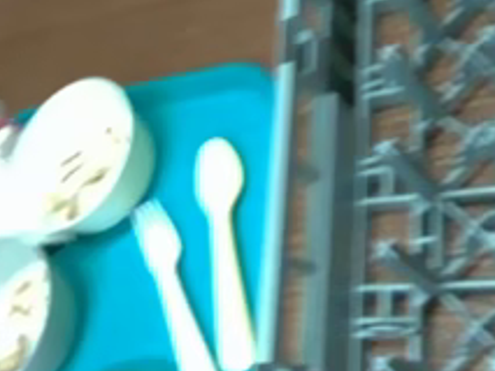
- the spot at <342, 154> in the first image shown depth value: 44.2 centimeters
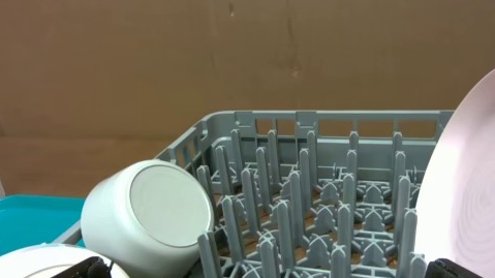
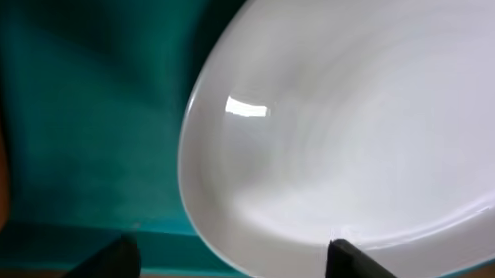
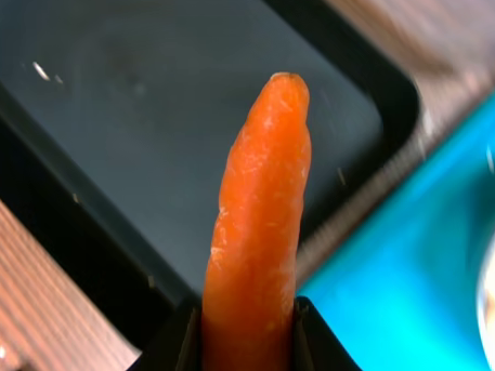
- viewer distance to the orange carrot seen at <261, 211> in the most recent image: 8.1 centimeters
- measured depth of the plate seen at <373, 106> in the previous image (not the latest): 12.7 centimeters
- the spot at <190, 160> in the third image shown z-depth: 12.3 centimeters
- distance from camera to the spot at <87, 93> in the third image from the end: 76.6 centimeters
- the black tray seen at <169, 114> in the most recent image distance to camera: 21.0 centimeters
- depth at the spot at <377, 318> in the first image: 42.5 centimeters
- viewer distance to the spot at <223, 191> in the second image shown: 44.5 centimeters
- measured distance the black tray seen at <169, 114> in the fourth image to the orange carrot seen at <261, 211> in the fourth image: 14.7 centimeters
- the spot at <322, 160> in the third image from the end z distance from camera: 48.3 centimeters
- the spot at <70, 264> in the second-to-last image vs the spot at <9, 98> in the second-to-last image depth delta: 3.8 centimeters
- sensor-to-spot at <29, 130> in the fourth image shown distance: 23.5 centimeters
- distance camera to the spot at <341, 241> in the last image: 19.3 centimeters
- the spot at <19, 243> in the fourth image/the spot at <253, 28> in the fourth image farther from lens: The spot at <19, 243> in the fourth image
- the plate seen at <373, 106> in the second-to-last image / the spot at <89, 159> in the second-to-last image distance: 11.5 centimeters
